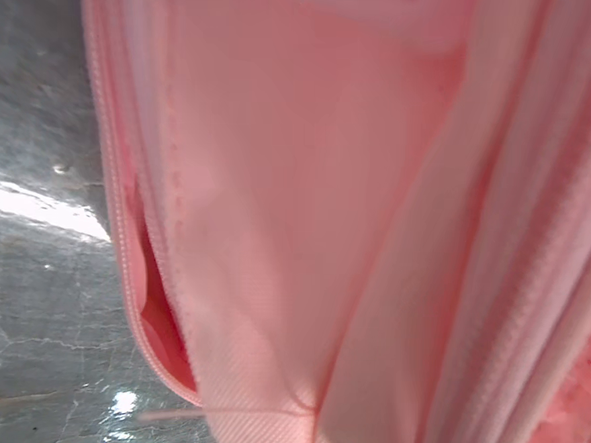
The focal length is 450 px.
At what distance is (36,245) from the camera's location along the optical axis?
167 mm

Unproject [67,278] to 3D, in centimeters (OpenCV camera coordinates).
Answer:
(-7.2, 1.9, 17.9)

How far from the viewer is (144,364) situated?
0.723 ft

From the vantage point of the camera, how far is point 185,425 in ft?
0.874

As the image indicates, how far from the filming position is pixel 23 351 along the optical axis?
0.189 m

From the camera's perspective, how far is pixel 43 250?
169mm

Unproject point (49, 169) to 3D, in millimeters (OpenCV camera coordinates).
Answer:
(-65, -12, 155)

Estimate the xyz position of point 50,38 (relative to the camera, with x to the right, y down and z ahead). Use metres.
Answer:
(-0.054, -0.039, 0.136)

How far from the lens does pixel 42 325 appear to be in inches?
7.30

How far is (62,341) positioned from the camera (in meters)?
0.194

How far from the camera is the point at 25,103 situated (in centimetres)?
14.3

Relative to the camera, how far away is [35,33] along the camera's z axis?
0.135 m
